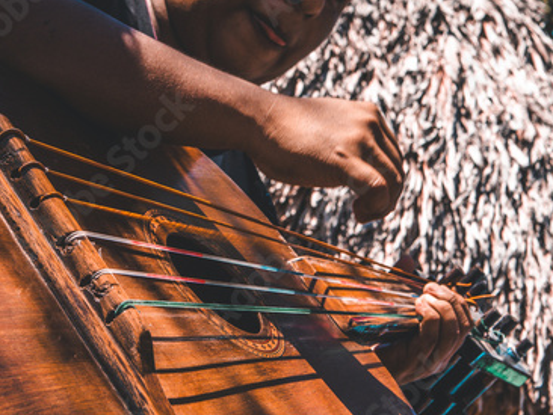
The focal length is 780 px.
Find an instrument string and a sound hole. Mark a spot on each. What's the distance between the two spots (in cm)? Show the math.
Instrument string: pixel (225, 209), depth ~ 57.8 cm
Sound hole: pixel (215, 275), depth ~ 58.1 cm
Difference in the image plane ~ 5.0 cm
Depth difference = 58.1 - 57.8 = 0.3 cm
Total distance = sqrt(difference in the image plane**2 + depth difference**2) = sqrt(5.0**2 + 0.3**2) = 5.0 cm
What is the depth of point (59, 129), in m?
0.50
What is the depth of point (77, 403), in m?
0.35
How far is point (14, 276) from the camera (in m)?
0.37
